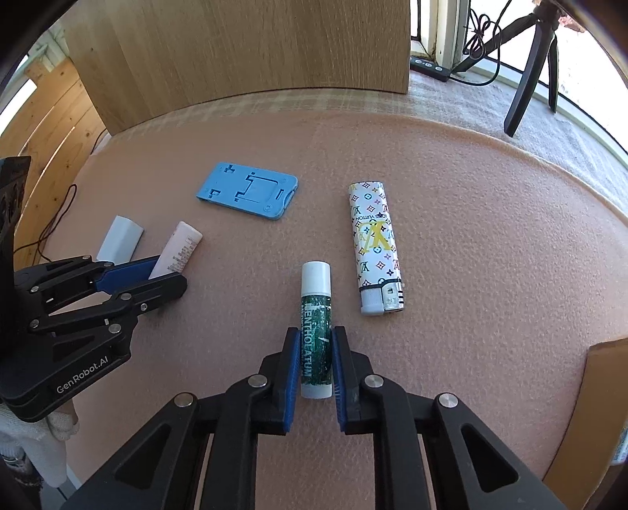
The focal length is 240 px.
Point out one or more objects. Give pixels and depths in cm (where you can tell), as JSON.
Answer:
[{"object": "cardboard box", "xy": [601, 412]}, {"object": "patterned white lighter", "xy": [377, 243], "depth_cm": 12.9}, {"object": "green lip balm stick", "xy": [316, 306], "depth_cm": 12.0}]

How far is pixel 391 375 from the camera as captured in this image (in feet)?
0.379

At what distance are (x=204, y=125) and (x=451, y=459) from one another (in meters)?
0.325

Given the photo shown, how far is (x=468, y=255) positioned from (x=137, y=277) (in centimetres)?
22.0

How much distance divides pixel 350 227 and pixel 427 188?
6.2cm

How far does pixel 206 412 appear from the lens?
66 mm

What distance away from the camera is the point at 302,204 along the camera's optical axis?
0.157 metres

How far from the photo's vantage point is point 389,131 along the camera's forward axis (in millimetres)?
168

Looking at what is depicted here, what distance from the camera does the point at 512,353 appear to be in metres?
0.103

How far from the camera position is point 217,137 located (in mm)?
204

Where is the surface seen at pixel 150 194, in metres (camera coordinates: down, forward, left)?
(-0.080, 0.197, 0.168)

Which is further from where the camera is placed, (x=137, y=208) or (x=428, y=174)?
(x=137, y=208)

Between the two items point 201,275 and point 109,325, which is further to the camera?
point 201,275

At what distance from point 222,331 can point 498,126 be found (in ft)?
1.000

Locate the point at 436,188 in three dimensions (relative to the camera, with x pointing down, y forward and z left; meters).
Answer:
(-0.058, 0.144, -0.083)

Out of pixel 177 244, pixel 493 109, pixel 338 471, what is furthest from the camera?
pixel 493 109

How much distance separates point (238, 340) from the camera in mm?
135

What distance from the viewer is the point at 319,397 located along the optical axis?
0.353 ft
